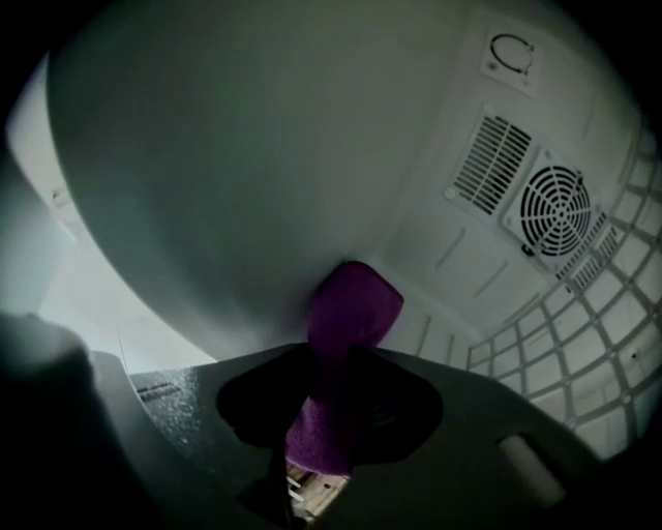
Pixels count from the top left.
Q: From this vantage point, how far off is pixel (444, 209)? Measure in m. Tell me briefly.
A: Around 0.139 metres.
Q: Give me the range from the camera to pixel (257, 328). Measure in m. Tell me briefly.
A: That's 0.085 metres.
Q: which one closer to camera, pixel (252, 345) or pixel (227, 238)? Tell me briefly.
A: It looks like pixel (227, 238) is nearer.
